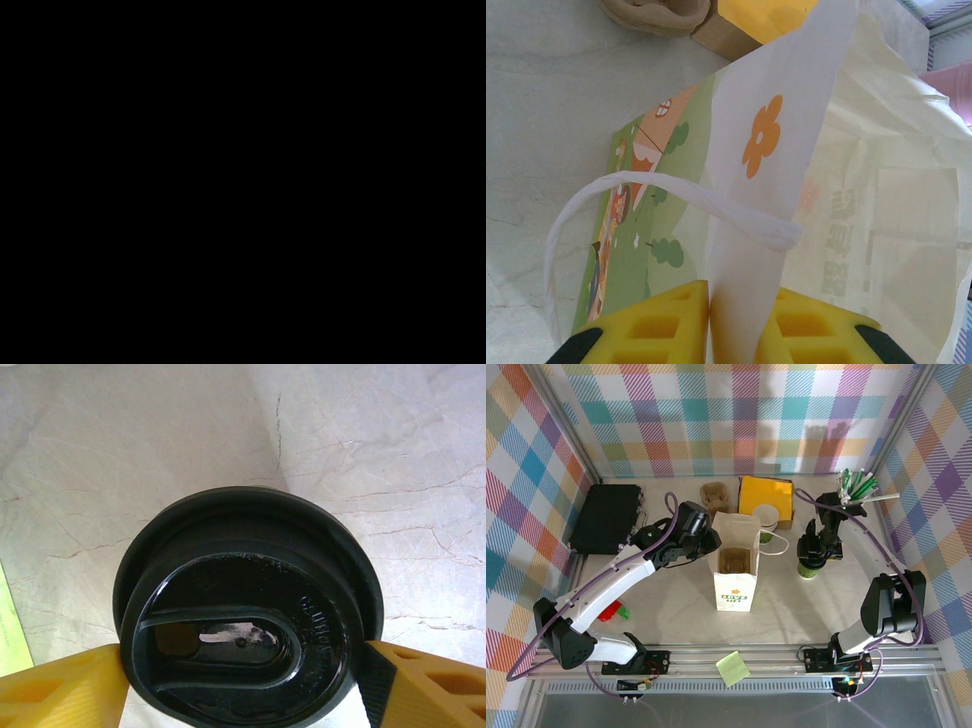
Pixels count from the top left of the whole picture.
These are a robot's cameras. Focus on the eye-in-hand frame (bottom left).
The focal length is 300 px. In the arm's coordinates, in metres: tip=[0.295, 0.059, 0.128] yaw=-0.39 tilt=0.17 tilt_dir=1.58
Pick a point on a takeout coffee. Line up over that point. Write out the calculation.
Takeout coffee: at (247, 585)
Going straight down, the gripper lands at: (244, 659)
Gap right in the image: about 0.001 m
Gap up in the image: about 0.026 m
Image right, in the arm's axes = (cos(yaw), sin(yaw)) = (cos(-0.39), sin(-0.39)) = (0.925, -0.380)
Image up, in the arm's axes = (-sin(yaw), cos(yaw)) = (0.380, 0.925)
Move = gap right * image right + gap up * image up = 0.001 * (0.925, -0.380) + 0.026 * (0.380, 0.925) = (0.011, 0.024) m
Target = tip + move = (0.295, 0.059) + (0.011, 0.024) = (0.306, 0.083) m
Distance to move = sqrt(0.011^2 + 0.024^2) = 0.026 m
Already lined up (within 0.02 m)? 0.026 >= 0.02, so no
